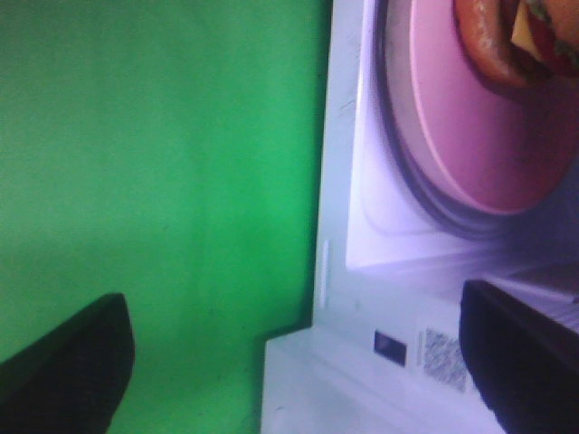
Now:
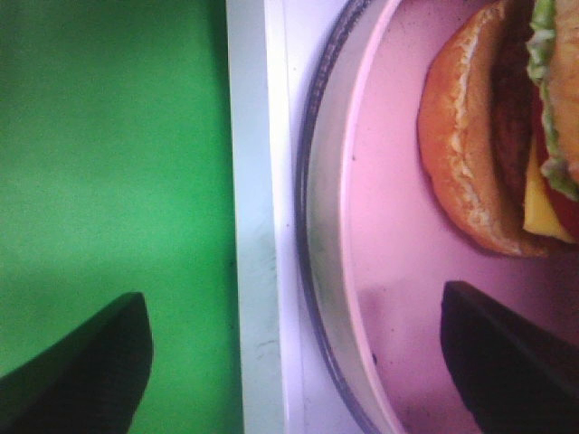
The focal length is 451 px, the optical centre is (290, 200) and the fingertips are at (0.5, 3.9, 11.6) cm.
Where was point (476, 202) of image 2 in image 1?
[485, 30]
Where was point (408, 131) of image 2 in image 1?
out of view
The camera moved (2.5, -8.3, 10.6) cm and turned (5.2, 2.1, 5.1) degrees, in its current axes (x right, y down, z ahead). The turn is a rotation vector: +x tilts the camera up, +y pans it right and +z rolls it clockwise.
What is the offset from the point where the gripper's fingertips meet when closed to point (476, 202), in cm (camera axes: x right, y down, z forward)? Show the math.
Same point in image 1: (485, 30)
Lens distortion: small
With the camera's turn undone = (485, 30) rotated by (-5.2, -2.1, -5.1) degrees = (447, 62)
Parallax in y = 62 − 202 = -140 px
Pixels from centre = 62 − 200 = -138 px
Depth = (focal length × move down − pixels from centre × move ahead) / parallax = (451 × (-8.3) − (-138) × 10.6) / (-140) = (-3743.3 − (-1462.8)) / (-140) = -2280.5 / (-140) = 16.3 cm
Right of the camera = (x − centre x) × depth / focal length = (476 − 290) × 16.3 / 451 = 6.7 cm
Down from the camera = (y − centre y) × depth / focal length = (202 − 200) × 16.3 / 451 = 0.1 cm
From the fingertips = (right, down, depth) − fingertips = (6.7, 0.1, 16.3) − (0.5, 3.9, 11.6) = (6.2, -3.8, 4.7) cm
Would closing now pinch that exact spot? no
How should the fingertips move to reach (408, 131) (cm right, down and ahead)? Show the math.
Same point in image 1: out of view, so can't triangulate
Depth by eye ≈ 17.5 cm
Right of the camera = (x − centre x) × depth / focal length = (408 − 290) × 17.5 / 451 = 4.6 cm
Down from the camera = (y − centre y) × depth / focal length = (131 − 200) × 17.5 / 451 = -2.7 cm
From the fingertips = (right, down, depth) − fingertips = (4.6, -2.7, 17.5) − (0.5, 3.9, 11.6) = (4.1, -6.6, 5.9) cm
Would closing now pinch that exact spot? no
